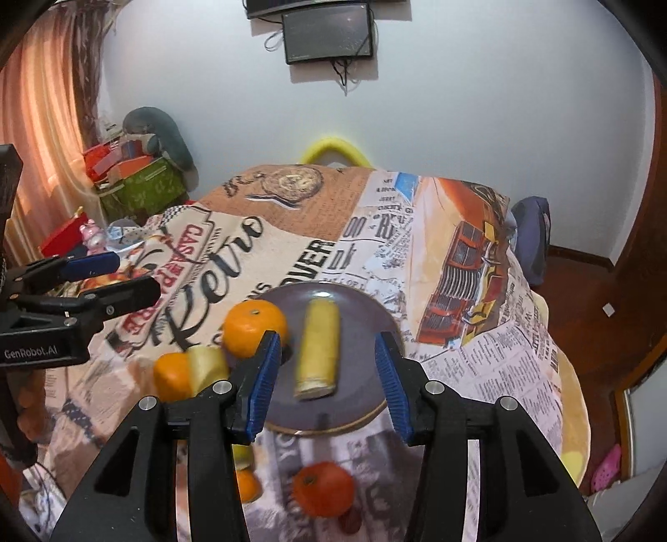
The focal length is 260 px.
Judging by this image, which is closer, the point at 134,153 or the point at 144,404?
the point at 144,404

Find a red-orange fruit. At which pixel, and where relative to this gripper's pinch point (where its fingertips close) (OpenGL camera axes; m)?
(323,488), offset (-0.002, -0.113, -0.007)

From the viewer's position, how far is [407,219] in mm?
418

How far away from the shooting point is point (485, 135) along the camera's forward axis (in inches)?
36.28

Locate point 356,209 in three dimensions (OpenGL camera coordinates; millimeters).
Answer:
(57, 124, -468)

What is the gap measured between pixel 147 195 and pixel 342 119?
114.0 cm

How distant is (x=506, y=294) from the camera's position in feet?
0.97

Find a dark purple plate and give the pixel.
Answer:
(367, 313)

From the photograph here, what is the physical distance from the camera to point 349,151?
3.760 feet

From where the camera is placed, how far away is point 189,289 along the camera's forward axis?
33.9cm

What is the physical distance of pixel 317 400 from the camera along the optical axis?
0.22 metres

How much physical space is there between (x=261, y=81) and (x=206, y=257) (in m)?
1.11

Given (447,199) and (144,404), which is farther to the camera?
(447,199)

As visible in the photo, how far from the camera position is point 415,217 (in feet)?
1.36

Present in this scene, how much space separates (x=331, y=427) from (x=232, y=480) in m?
0.17

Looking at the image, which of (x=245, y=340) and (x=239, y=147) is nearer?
(x=245, y=340)

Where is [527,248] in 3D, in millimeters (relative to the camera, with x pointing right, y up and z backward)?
(952, 130, -941)

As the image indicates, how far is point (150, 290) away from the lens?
125 millimetres

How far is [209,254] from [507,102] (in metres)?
1.35
